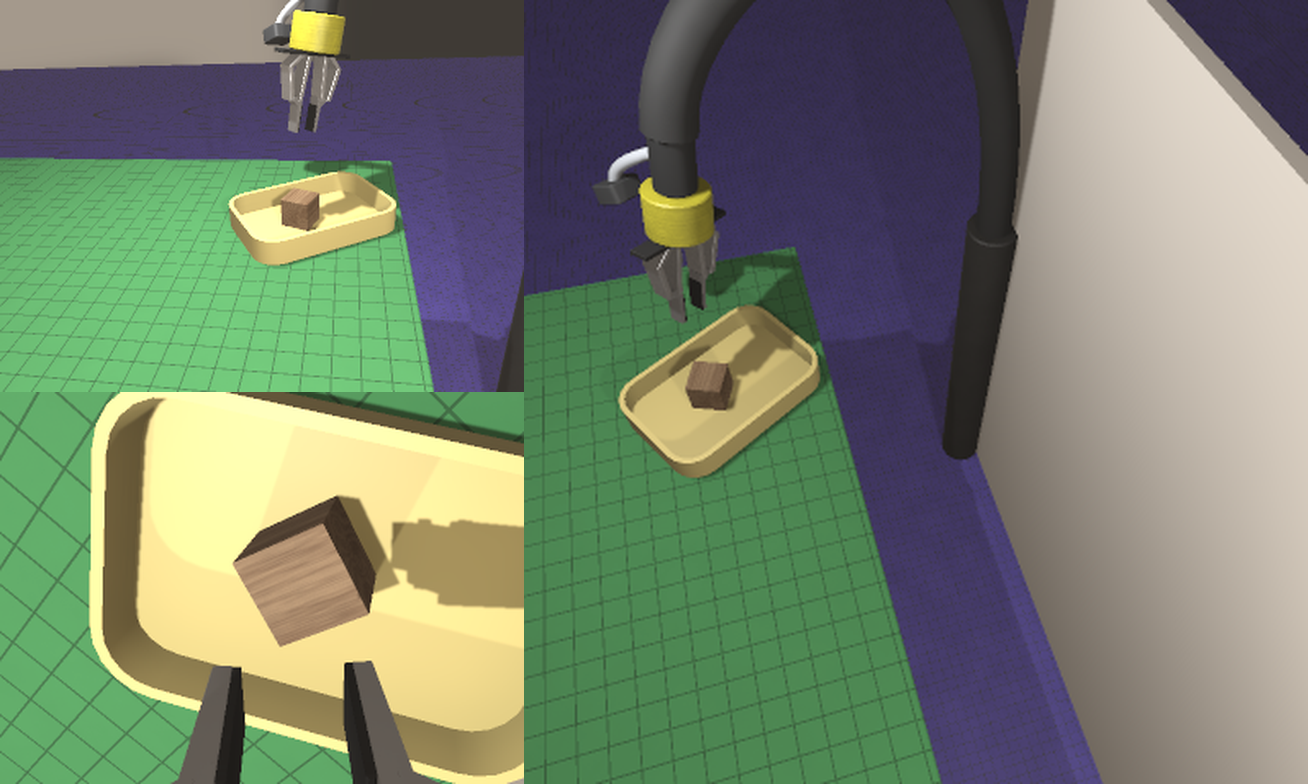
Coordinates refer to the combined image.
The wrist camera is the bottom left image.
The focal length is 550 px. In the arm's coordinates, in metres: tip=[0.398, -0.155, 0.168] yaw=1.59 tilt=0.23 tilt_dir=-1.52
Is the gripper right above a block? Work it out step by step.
Block: pixel (309, 572)
Going straight down, the gripper lands at: (353, 524)
Error right in the image ≈ -0.015 m
Error up in the image ≈ -0.008 m
Image right, in the arm's axes = (cos(yaw), sin(yaw)) = (cos(1.59), sin(1.59)) = (-0.019, 1.000)
Image up, in the arm's axes = (-sin(yaw), cos(yaw)) = (-1.000, -0.019)
Move = error right · image right + error up · image up = -0.015 · (-0.019, 1.000) + (-0.008) · (-1.000, -0.019) = (0.008, -0.015) m
New position = tip + move = (0.398, -0.155) + (0.008, -0.015) = (0.406, -0.170) m
Distance to move = √(0.008² + (-0.015)²) = 0.017 m
Lined up (within 0.02 m)? 0.017 < 0.02, so yes
